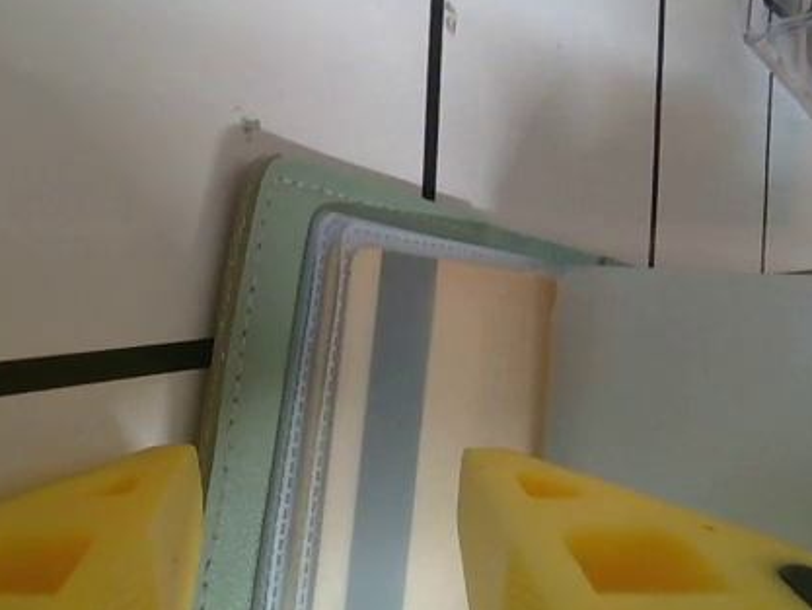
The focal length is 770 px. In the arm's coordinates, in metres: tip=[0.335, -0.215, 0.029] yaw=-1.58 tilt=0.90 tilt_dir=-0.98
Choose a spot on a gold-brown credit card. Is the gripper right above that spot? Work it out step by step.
Gold-brown credit card: pixel (392, 470)
Going straight down, the gripper lands at: (236, 449)
Gap right in the picture ~ 0.030 m
Gap up in the picture ~ -0.010 m
Picture right, in the arm's axes = (cos(yaw), sin(yaw)) = (cos(-1.58), sin(-1.58)) = (-0.009, -1.000)
Picture up, in the arm's axes = (-sin(yaw), cos(yaw)) = (1.000, -0.009)
Move = gap right * picture right + gap up * picture up = 0.030 * (-0.009, -1.000) + (-0.010) * (1.000, -0.009) = (-0.010, -0.030) m
New position = tip + move = (0.335, -0.215) + (-0.010, -0.030) = (0.325, -0.245) m
Length of the move = sqrt((-0.010)**2 + (-0.030)**2) = 0.032 m
Lined up (within 0.02 m)? 0.032 >= 0.02, so no
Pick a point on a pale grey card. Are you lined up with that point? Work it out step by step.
Pale grey card: pixel (723, 412)
Going straight down, the gripper lands at: (236, 449)
Gap right in the picture ~ 0.068 m
Gap up in the picture ~ 0.000 m
Picture right, in the arm's axes = (cos(yaw), sin(yaw)) = (cos(-1.58), sin(-1.58)) = (-0.009, -1.000)
Picture up, in the arm's axes = (-sin(yaw), cos(yaw)) = (1.000, -0.009)
Move = gap right * picture right + gap up * picture up = 0.068 * (-0.009, -1.000) + 0.000 * (1.000, -0.009) = (-0.001, -0.068) m
New position = tip + move = (0.335, -0.215) + (-0.001, -0.068) = (0.334, -0.283) m
Length of the move = sqrt((-0.001)**2 + (-0.068)**2) = 0.068 m
Lined up (within 0.02 m)? 0.068 >= 0.02, so no
